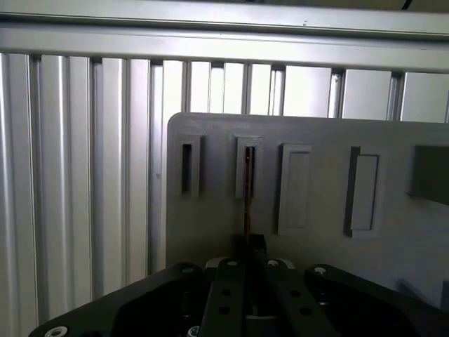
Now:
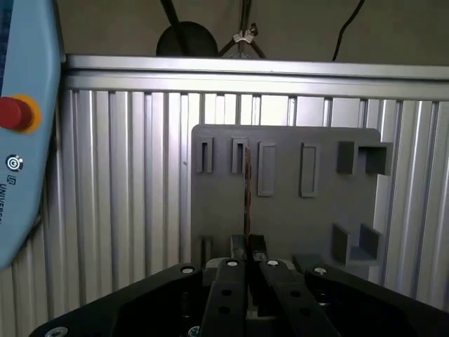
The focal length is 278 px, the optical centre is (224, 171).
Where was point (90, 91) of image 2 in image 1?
[0, 54]
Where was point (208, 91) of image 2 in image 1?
[196, 58]
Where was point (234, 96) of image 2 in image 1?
[241, 67]
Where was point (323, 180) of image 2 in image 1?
[387, 210]
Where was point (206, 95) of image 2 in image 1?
[194, 64]
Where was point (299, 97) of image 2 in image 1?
[349, 71]
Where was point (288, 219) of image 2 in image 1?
hidden
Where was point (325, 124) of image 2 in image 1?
[390, 116]
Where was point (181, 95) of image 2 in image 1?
[152, 64]
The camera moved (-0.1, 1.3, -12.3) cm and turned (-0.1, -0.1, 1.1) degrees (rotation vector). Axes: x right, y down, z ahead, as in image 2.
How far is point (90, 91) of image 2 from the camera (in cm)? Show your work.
In image 1: (0, 54)
Lens distortion: small
Corrected for the turn = (0, 54) rotated by (0.1, 0.1, -1.1) degrees = (-2, 58)
Shift in x = -2 - 90 = -92 px
Pixels from centre = -2 - 224 = -226 px
Depth = (focal length * move right - pixels from centre * move ahead) / shift = (278 * (-0.1) - (-226) * (-12.3)) / (-92) = (-27.8 - 2779.8) / (-92) = -2807.6 / (-92) = 30.5 cm
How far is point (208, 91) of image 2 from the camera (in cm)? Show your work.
In image 1: (196, 58)
Lens distortion: small
Corrected for the turn = (196, 58) rotated by (0.1, 0.1, -1.1) degrees = (194, 58)
Shift in y = 58 - 91 = -33 px
Pixels from centre = 58 - 171 = -113 px
Depth = (focal length * move down - pixels from centre * move ahead) / shift = (278 * 1.3 - (-113) * (-12.3)) / (-33) = (361.4 - 1389.9) / (-33) = -1028.5 / (-33) = 31.2 cm
